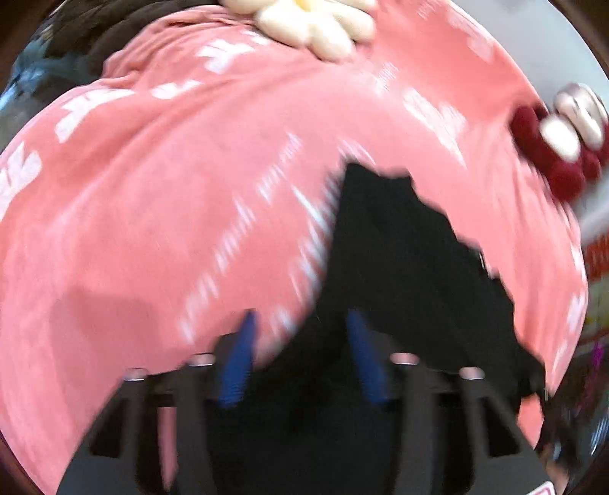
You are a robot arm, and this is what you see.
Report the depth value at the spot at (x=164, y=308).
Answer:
I'd estimate 0.131 metres.
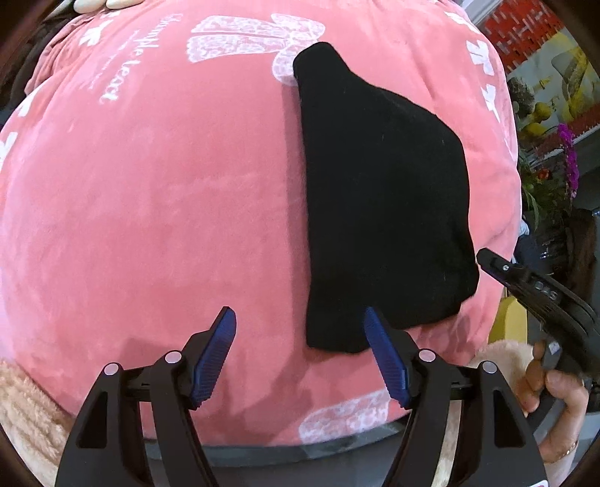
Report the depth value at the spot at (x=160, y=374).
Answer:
I'd estimate 0.062 metres.
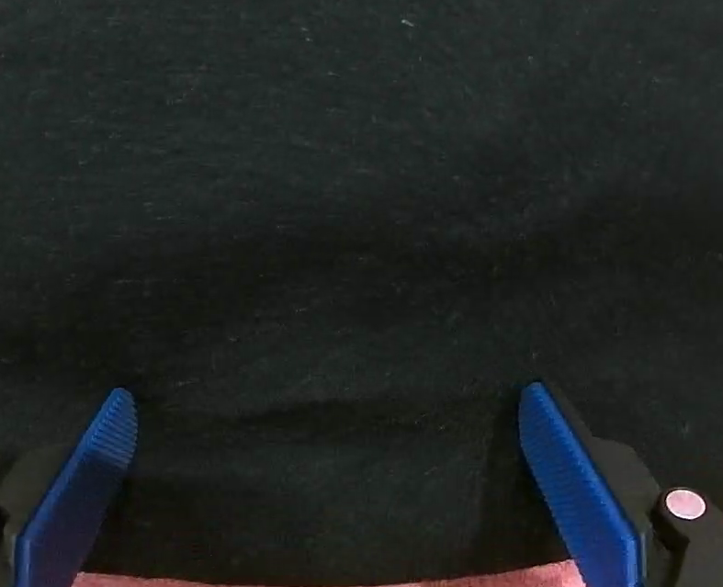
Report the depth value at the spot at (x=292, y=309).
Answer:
I'd estimate 0.129 metres.
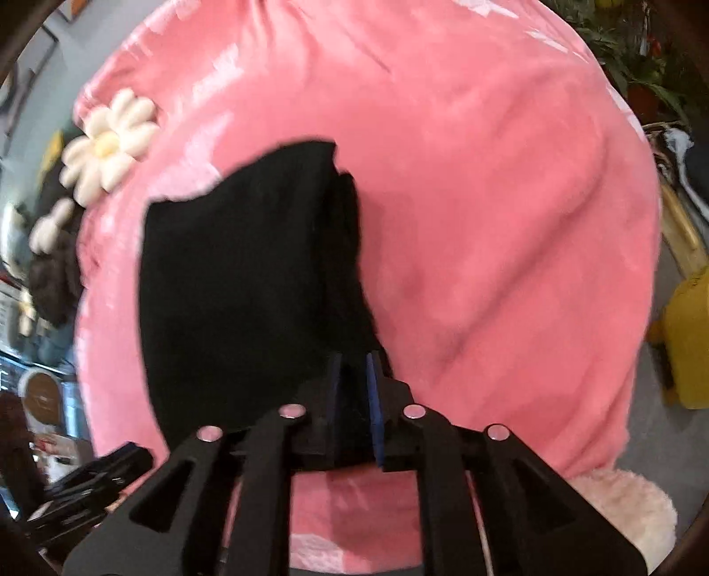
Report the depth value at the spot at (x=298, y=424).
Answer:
I'd estimate 0.071 metres.
